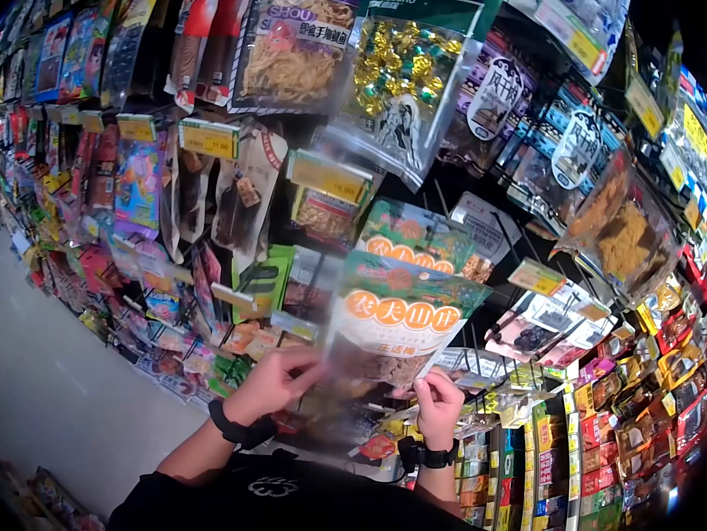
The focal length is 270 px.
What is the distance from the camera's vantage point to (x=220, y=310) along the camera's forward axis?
1.981 feet

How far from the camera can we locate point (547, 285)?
0.302m

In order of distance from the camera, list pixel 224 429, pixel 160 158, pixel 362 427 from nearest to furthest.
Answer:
pixel 224 429 → pixel 160 158 → pixel 362 427

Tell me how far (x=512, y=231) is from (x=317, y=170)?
17.03 inches

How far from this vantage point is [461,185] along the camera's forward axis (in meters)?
0.479

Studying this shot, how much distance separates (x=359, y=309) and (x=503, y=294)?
22.70 inches

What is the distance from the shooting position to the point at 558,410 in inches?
31.35

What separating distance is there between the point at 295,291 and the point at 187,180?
16.03 inches

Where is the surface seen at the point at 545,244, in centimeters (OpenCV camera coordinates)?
(37.2, -3.7, 42.6)

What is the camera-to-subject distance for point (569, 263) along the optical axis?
0.434 metres

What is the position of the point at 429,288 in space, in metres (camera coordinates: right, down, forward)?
(0.078, 0.024, 0.271)

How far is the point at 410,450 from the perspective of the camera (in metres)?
0.375

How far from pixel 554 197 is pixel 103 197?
88.1 cm

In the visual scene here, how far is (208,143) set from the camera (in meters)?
0.257

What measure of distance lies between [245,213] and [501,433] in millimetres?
1471

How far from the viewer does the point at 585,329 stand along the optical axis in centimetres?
43.6

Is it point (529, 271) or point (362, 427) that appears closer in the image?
point (529, 271)

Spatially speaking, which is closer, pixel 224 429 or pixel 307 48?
pixel 307 48

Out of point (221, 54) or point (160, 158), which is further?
point (160, 158)

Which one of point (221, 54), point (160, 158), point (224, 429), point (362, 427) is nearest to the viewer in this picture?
point (221, 54)

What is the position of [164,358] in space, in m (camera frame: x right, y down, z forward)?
(-0.956, 0.480, 1.077)

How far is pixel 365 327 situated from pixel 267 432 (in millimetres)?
251

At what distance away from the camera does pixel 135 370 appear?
3.738ft
